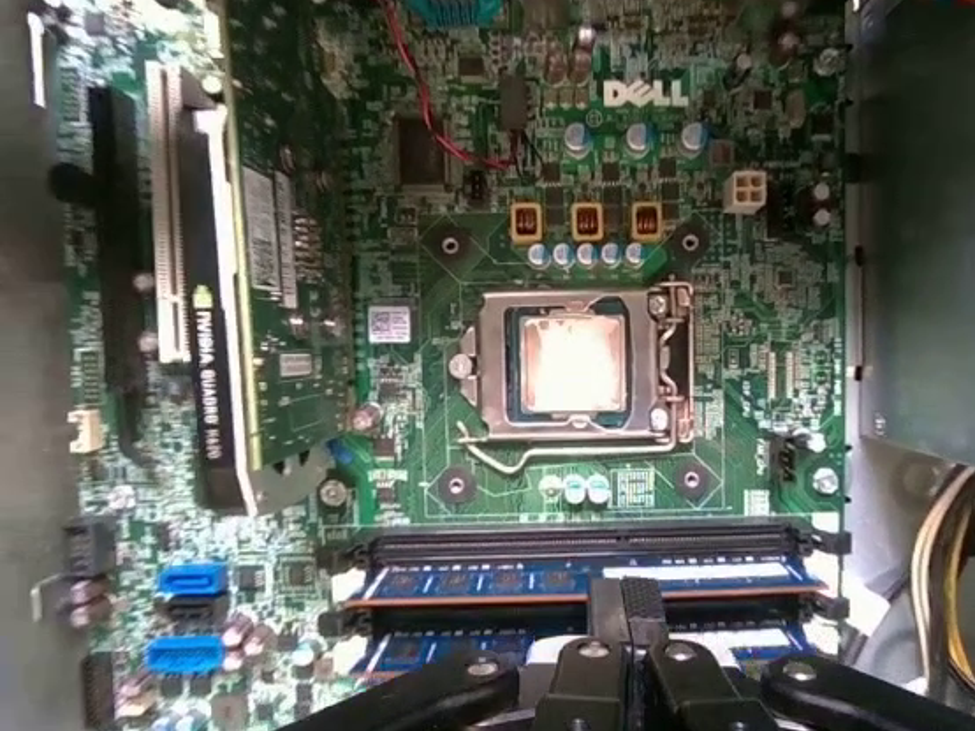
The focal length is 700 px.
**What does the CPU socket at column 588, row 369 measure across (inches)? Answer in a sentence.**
The true width of the CPU socket at column 588, row 369 is 2.0in.

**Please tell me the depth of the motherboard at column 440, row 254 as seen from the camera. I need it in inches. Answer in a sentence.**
Measured from the camera, the motherboard at column 440, row 254 is 8.5in away.

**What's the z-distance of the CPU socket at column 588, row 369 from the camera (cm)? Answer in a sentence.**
Looking through the camera, the CPU socket at column 588, row 369 is about 21.5cm away.

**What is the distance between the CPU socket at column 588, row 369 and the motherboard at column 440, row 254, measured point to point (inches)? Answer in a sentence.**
The distance from the CPU socket at column 588, row 369 to the motherboard at column 440, row 254 is 2.3in.

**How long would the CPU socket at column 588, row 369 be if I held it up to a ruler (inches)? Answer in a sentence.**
The object referred to as the CPU socket at column 588, row 369 is roughly 2.8in long.

